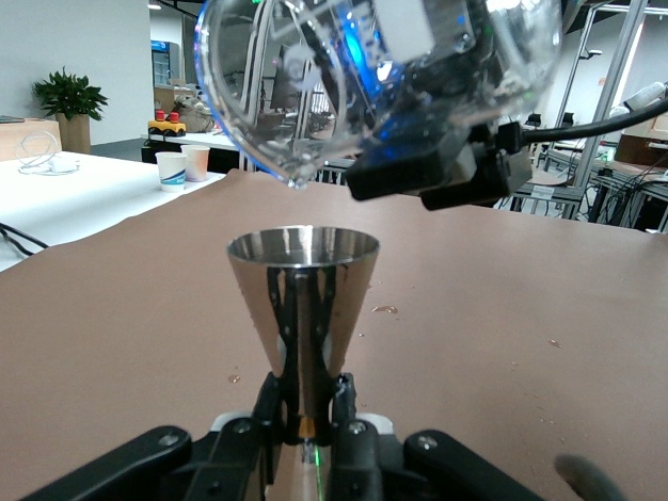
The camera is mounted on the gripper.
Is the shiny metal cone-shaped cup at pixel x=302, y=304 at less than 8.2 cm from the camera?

no

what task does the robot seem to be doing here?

probably pouring or measuring liquid

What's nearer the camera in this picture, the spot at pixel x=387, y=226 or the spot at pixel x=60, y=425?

the spot at pixel x=60, y=425

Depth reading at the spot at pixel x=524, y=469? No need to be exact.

~31 cm

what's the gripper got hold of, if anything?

a shiny metal jigger

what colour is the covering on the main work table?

The table covering is brown.

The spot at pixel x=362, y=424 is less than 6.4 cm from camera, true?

no

